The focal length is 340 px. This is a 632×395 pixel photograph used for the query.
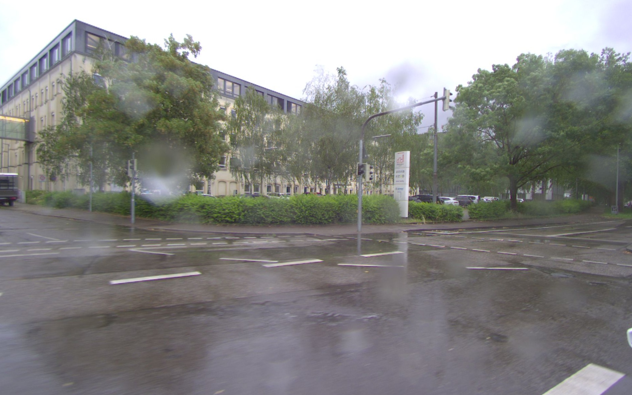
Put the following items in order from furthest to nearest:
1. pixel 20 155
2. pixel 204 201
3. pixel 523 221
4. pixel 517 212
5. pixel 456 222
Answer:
1. pixel 20 155
2. pixel 517 212
3. pixel 523 221
4. pixel 456 222
5. pixel 204 201

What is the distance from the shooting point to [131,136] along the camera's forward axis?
647 inches

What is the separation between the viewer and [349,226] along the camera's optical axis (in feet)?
54.7

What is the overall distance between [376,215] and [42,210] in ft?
80.5

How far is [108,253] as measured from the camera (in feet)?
28.2

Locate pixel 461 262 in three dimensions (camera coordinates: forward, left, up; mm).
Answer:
(7888, -3434, -1483)

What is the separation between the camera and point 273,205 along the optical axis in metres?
16.2

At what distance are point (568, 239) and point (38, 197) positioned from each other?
152 ft

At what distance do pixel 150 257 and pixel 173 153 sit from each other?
19.8 ft

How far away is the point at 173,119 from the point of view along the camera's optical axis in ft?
56.6

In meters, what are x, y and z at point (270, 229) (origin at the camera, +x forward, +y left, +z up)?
(14.53, 1.99, -1.32)

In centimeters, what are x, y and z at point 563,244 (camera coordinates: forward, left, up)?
(1144, -848, -156)

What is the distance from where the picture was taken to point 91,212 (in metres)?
22.2

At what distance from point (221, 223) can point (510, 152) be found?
87.9ft

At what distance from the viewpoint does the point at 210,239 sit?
1627 cm

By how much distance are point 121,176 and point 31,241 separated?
66.0 feet

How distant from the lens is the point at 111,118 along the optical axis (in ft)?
63.6

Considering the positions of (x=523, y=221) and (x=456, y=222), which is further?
(x=523, y=221)

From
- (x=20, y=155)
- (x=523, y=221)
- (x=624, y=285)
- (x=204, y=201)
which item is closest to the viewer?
(x=624, y=285)

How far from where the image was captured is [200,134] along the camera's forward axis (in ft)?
63.0

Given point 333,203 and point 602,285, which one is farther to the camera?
point 333,203

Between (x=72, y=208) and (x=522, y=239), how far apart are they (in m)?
30.6

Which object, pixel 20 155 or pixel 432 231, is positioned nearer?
pixel 432 231
